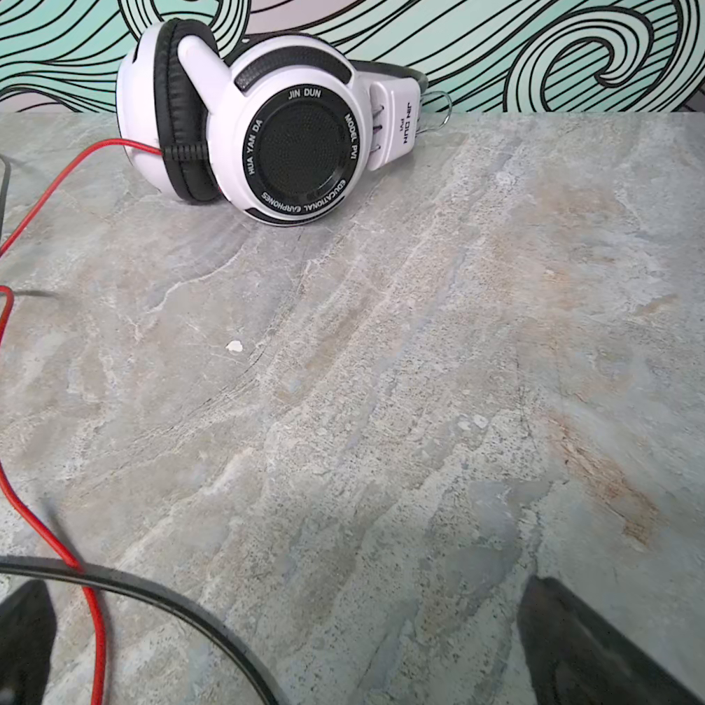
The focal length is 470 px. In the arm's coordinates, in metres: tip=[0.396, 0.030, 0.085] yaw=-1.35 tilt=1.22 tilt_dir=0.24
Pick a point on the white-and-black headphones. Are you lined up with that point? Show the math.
White-and-black headphones: pixel (269, 129)
Going straight down, the gripper lands at: (294, 682)
Offset right in the picture: about -0.005 m
Offset up in the picture: about 0.214 m
Picture right, in the arm's axes = (cos(yaw), sin(yaw)) = (cos(-1.35), sin(-1.35)) = (0.219, -0.976)
Picture up, in the arm's axes = (-sin(yaw), cos(yaw)) = (0.976, 0.219)
Move = offset right * picture right + offset up * picture up = -0.005 * (0.219, -0.976) + 0.214 * (0.976, 0.219) = (0.208, 0.052) m
Goal = tip + move = (0.396, 0.030) + (0.208, 0.052) = (0.604, 0.082) m
Distance to move = sqrt(0.208^2 + 0.052^2) = 0.214 m
Lined up (within 0.02 m)? 0.214 >= 0.02, so no
